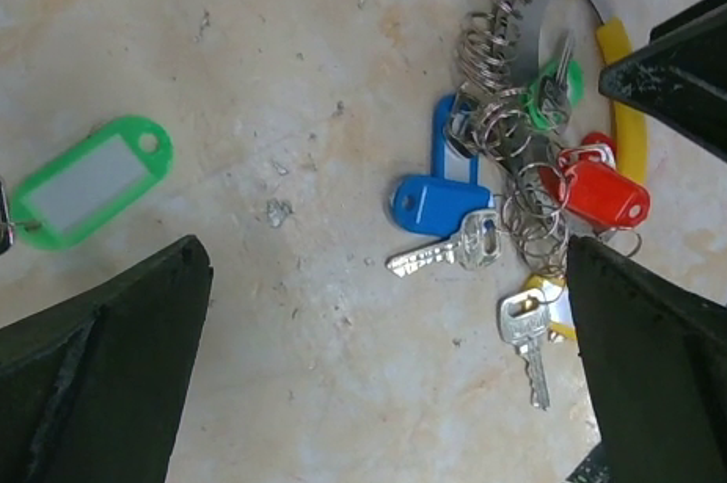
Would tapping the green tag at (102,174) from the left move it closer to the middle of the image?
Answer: yes
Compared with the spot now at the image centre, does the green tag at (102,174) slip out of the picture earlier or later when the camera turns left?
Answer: later
